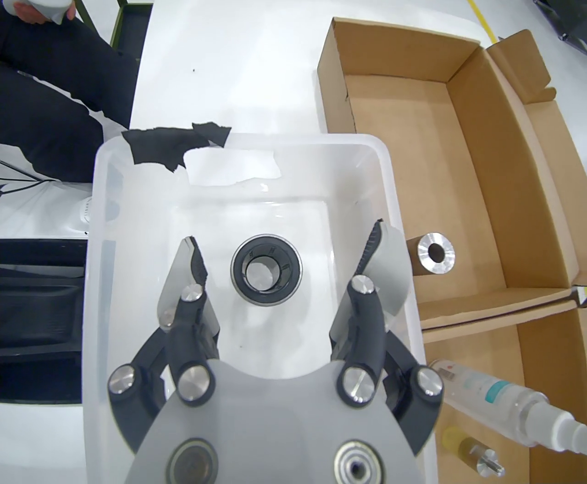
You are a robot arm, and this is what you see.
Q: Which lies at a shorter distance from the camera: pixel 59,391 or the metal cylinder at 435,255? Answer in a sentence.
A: Comparing pixel 59,391 and the metal cylinder at 435,255, the smaller distance from the camera belongs to the metal cylinder at 435,255.
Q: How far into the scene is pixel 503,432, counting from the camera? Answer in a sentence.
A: Pixel 503,432 sits 13.5 cm from the camera.
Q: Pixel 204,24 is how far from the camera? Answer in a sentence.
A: Pixel 204,24 sits 28.8 cm from the camera.
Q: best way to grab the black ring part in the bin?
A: Grip its outer rim, close gently
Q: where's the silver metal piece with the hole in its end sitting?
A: It's in the upper cardboard box, next to the white plastic bin.
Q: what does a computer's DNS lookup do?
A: It translates a domain name into an IP address.
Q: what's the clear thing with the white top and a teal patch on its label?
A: It's a clear plastic bottle.
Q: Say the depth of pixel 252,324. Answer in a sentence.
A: The range from the camera to pixel 252,324 is 20.8 cm.
